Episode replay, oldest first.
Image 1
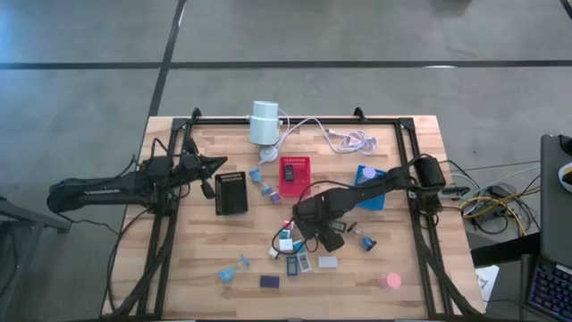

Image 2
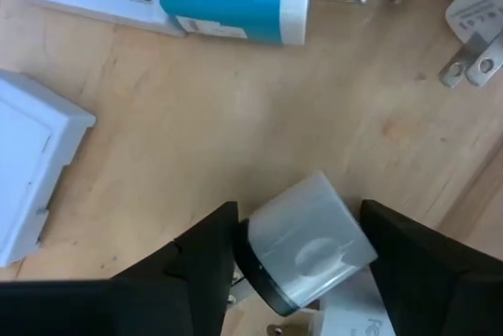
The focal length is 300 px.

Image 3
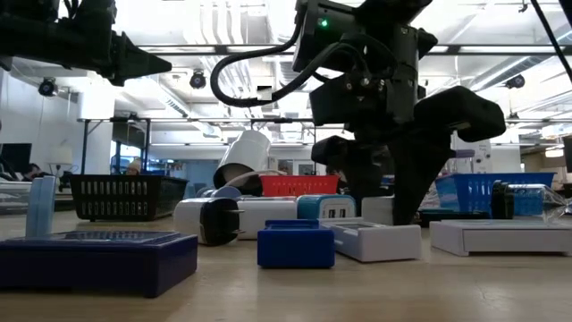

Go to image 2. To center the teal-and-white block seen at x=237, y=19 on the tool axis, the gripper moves 2 cm left and 6 cm up.
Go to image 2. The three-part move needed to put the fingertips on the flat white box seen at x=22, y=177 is 10 cm left, 1 cm up and 1 cm forward.
